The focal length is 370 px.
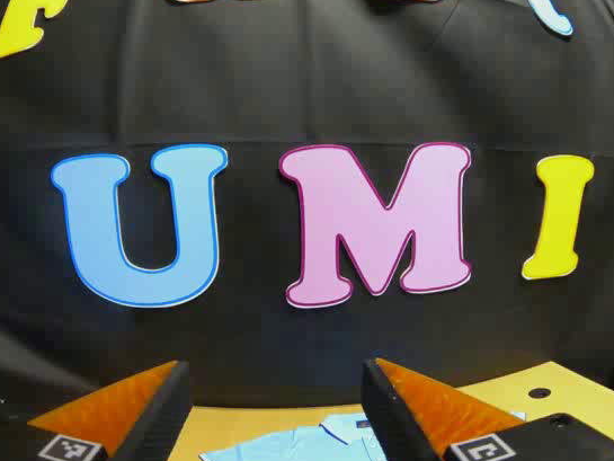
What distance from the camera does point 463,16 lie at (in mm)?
623

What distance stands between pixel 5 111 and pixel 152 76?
1.162 feet

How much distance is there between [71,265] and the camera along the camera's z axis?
58.3 cm

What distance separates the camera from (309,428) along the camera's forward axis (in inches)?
26.36

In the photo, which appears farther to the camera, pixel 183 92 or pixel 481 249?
pixel 481 249

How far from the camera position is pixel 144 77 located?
1.832 ft

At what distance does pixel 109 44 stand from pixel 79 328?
0.663 meters

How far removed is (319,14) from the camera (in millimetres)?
590

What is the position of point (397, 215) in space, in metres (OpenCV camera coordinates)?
(0.162, -0.028, 0.631)

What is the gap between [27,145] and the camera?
53.5cm

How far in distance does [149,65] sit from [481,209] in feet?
2.328

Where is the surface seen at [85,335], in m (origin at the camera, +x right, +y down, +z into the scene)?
(-0.457, 0.262, 0.625)

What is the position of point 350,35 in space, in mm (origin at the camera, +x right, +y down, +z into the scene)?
(93, -423, 599)

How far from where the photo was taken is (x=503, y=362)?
0.740 meters

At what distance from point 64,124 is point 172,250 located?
13.84 inches

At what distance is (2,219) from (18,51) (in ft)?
1.398

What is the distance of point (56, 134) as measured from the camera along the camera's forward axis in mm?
543

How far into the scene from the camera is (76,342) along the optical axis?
626 mm

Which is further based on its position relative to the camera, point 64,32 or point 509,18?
point 509,18

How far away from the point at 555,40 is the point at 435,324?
0.879 m

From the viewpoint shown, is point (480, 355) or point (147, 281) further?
point (480, 355)
